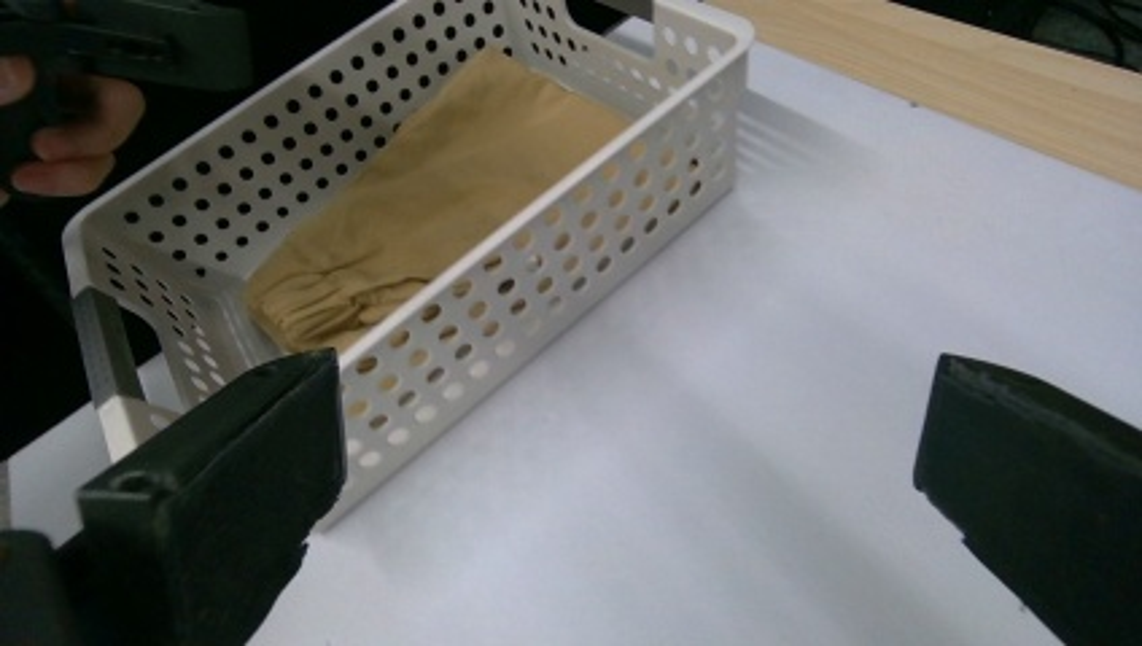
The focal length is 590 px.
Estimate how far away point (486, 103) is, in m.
0.358
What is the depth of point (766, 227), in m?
0.288
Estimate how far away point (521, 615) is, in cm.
22.2
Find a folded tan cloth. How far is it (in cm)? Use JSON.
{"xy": [445, 189], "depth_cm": 33.0}
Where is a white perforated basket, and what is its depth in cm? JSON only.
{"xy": [566, 227], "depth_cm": 23.5}
